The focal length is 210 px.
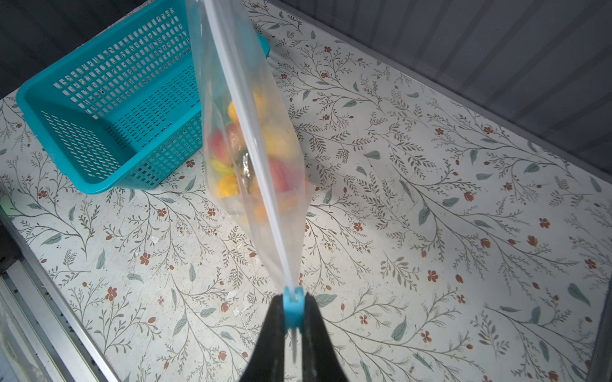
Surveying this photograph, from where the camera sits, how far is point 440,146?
408mm

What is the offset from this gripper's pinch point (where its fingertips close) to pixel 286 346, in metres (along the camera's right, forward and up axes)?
(-0.012, 0.215, -0.166)

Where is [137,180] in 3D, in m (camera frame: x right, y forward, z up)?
(-0.246, 0.336, 0.009)

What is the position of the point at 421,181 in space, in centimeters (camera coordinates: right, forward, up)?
(22.6, 38.4, 0.7)

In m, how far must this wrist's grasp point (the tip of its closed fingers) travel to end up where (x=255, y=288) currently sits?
0.264

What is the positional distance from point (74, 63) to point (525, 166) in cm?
82.0

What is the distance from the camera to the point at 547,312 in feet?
1.016

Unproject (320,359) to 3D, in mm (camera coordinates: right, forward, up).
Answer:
(7, 61, -46)

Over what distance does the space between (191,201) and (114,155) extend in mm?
176

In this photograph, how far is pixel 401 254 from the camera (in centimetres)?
34.3

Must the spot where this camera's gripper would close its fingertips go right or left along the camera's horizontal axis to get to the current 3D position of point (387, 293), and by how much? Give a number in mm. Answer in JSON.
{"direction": "right", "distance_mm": 141}

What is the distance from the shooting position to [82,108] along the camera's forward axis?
0.409 metres

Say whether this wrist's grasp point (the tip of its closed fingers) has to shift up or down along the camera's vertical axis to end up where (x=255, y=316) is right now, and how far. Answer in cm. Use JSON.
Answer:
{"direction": "down", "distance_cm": 13.0}

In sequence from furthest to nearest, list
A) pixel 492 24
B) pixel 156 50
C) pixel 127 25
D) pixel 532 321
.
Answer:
1. pixel 156 50
2. pixel 127 25
3. pixel 492 24
4. pixel 532 321

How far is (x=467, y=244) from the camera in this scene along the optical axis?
34.5 centimetres

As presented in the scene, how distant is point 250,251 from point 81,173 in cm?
25.4

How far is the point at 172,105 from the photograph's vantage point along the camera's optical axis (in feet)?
1.490

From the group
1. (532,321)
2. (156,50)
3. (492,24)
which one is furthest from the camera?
(156,50)

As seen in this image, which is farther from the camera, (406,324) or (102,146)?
(102,146)

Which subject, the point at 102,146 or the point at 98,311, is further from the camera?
the point at 102,146

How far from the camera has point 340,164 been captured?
0.401 meters

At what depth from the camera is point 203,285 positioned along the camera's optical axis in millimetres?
335

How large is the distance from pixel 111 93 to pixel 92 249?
28.3 cm

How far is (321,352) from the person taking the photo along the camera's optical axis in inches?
2.49

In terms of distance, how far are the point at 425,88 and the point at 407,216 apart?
0.276 meters

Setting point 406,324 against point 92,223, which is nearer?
point 406,324

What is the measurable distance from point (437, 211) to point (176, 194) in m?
0.457
